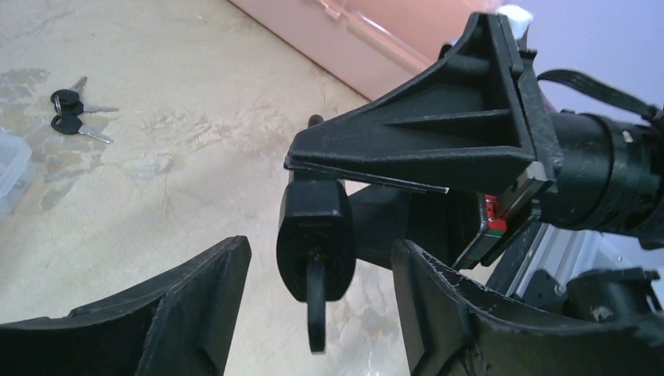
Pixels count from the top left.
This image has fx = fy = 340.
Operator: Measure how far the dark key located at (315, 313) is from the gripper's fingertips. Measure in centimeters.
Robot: Approx. 4.3 centimeters.
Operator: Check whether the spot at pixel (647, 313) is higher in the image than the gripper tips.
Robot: No.
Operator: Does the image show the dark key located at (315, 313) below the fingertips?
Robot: Yes.
